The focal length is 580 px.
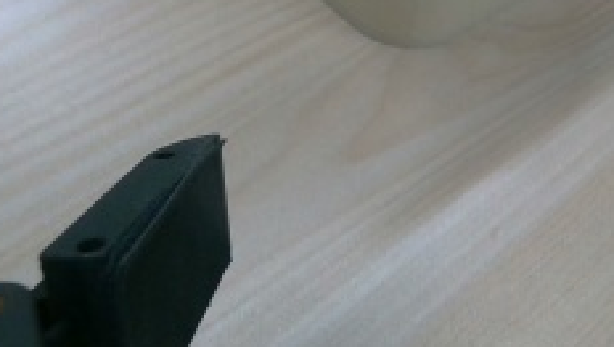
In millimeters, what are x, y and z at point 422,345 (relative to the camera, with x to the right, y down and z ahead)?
(31, 46, 154)

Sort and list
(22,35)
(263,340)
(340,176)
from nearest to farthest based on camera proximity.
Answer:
(263,340), (340,176), (22,35)

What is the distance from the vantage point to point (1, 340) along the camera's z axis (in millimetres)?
64

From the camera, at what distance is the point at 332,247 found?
0.552 feet

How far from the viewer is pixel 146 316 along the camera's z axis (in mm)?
76

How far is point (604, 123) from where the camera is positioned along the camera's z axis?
19.3cm

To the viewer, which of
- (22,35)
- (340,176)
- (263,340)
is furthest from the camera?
(22,35)

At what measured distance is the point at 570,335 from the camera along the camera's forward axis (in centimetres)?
15.5

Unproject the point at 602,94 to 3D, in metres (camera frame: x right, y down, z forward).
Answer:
(0.110, -0.029, 0.200)

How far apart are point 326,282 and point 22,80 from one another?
118 millimetres

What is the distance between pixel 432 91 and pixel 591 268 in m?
0.08

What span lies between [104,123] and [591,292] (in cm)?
15.7

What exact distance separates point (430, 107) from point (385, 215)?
46mm

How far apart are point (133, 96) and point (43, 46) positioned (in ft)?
0.13

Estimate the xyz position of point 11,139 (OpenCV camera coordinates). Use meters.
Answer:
(-0.087, -0.011, 0.186)

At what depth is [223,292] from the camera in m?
0.16

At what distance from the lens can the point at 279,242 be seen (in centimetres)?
16.9

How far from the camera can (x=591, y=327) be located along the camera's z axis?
156 millimetres

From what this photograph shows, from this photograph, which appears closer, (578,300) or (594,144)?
(578,300)

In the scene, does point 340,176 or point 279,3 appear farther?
point 279,3

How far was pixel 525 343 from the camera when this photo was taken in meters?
0.15

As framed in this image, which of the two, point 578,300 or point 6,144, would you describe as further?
point 6,144
